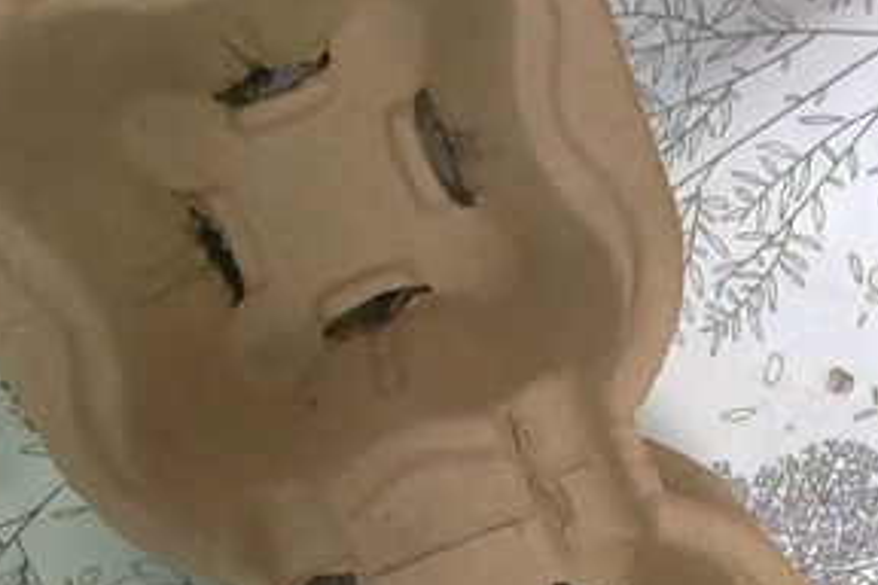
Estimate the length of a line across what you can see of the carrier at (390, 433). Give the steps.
Real size ≈ 9.2 cm
Edge pixels: (161, 553), (680, 283)
Apparent size = sqrt((680 - 161)^2 + (553 - 283)^2) = 585 px
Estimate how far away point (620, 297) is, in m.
0.184
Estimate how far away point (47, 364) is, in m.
0.184
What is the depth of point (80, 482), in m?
0.191
